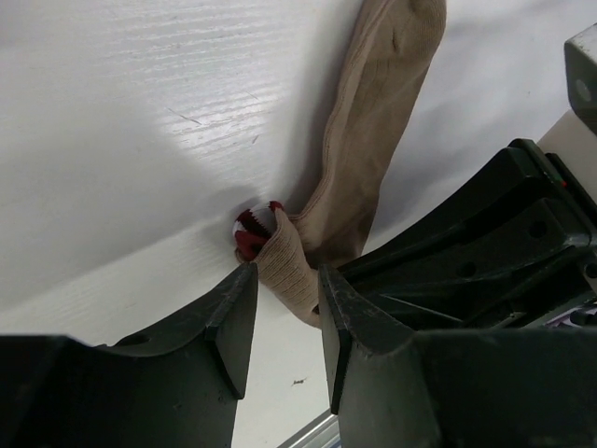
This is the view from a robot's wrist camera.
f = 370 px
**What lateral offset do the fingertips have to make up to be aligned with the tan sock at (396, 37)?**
right 54 millimetres

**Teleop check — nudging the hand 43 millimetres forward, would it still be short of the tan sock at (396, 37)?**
yes

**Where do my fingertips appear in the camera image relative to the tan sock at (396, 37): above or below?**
below

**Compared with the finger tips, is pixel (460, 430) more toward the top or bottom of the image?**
bottom

